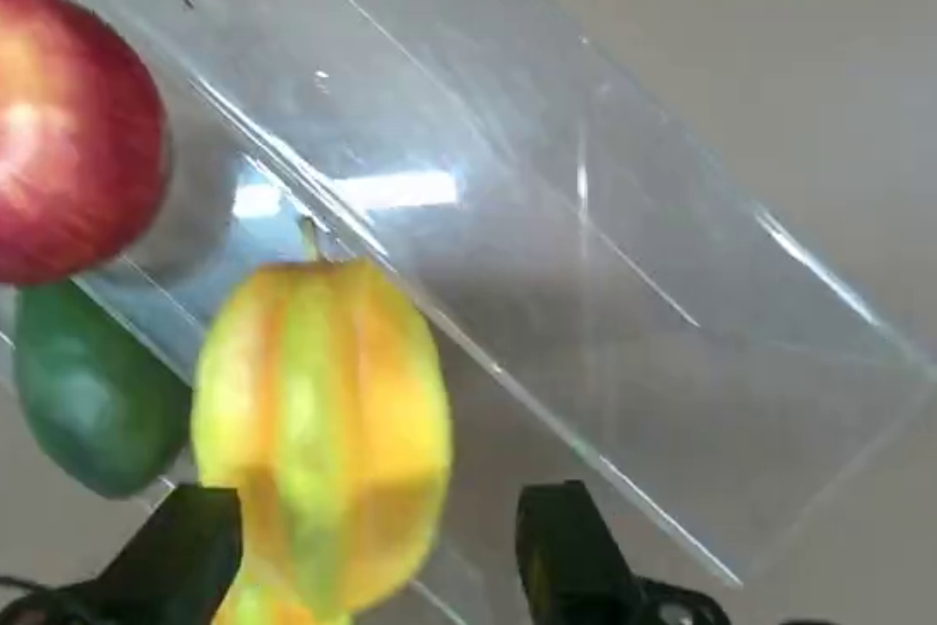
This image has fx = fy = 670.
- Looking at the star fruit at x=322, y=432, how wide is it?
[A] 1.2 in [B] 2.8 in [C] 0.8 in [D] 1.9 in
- B
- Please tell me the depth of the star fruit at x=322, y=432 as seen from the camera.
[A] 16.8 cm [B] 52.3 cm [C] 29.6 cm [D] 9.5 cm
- A
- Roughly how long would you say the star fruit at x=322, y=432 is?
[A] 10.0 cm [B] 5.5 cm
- A
